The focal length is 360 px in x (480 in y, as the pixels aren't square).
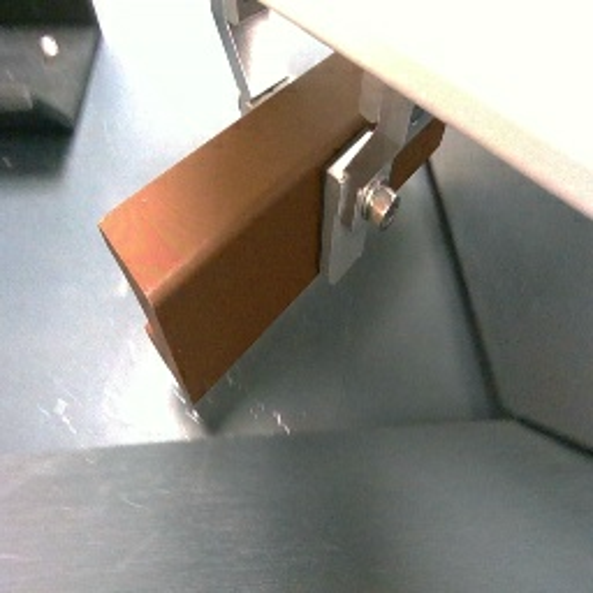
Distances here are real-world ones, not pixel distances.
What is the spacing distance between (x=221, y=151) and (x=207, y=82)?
154 millimetres

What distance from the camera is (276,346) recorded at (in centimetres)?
16.1

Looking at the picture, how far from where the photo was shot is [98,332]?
16.2 centimetres

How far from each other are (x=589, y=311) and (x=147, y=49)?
0.273 meters

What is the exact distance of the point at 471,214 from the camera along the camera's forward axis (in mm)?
174

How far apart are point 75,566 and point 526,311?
0.166 metres

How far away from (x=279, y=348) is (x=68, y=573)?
0.309ft

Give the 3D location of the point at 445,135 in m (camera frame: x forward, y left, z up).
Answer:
(0.196, -0.085, 0.066)

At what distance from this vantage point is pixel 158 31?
0.258 m

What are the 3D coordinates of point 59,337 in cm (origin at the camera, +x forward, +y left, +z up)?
(16.1, 10.3, -1.4)

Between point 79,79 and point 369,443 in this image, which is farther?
point 79,79

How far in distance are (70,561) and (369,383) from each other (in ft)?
0.370

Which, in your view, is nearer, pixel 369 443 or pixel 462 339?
pixel 369 443

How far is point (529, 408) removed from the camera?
13.5 cm

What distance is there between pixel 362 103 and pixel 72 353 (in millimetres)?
142

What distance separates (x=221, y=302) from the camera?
0.100 metres

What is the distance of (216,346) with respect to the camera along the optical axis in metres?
0.109

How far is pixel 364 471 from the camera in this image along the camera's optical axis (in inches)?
4.66

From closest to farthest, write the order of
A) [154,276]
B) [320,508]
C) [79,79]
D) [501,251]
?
[154,276], [320,508], [501,251], [79,79]

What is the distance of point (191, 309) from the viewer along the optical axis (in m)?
0.092

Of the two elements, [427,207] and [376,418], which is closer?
[376,418]

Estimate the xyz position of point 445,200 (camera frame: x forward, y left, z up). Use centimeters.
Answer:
(18.6, -8.1, 3.7)

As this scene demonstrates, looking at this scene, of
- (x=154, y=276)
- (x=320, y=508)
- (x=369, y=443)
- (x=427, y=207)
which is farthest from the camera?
(x=427, y=207)
